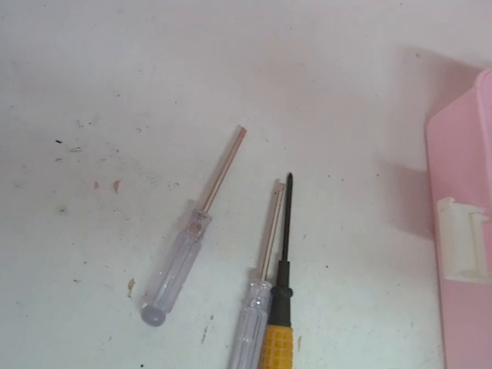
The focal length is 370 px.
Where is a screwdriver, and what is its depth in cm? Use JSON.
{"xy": [166, 284], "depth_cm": 24.4}
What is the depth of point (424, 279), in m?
0.31
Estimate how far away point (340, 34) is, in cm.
34.9
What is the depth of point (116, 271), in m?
0.24
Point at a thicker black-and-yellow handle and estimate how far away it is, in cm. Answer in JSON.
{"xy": [276, 353], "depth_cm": 23.8}
